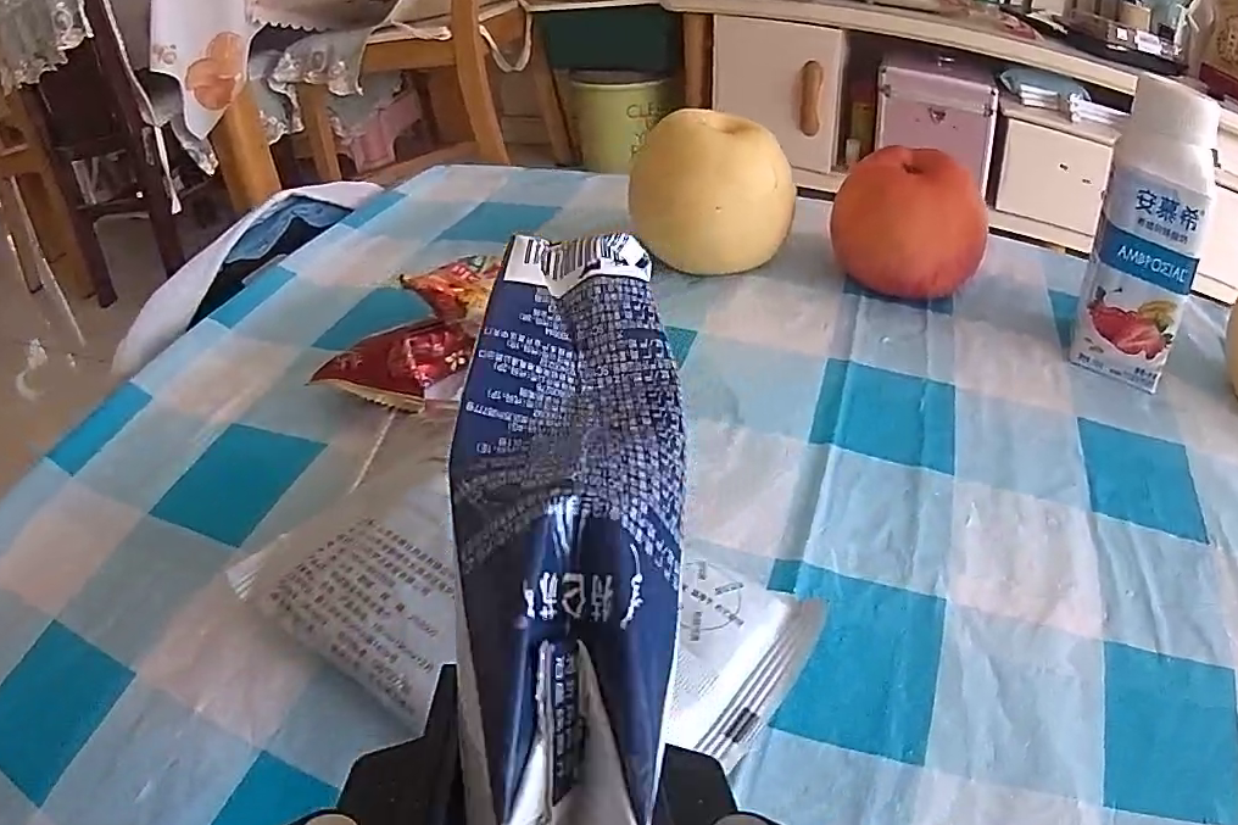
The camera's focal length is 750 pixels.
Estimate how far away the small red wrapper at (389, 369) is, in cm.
28.5
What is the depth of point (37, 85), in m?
1.095
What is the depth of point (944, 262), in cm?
28.7
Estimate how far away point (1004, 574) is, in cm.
20.4
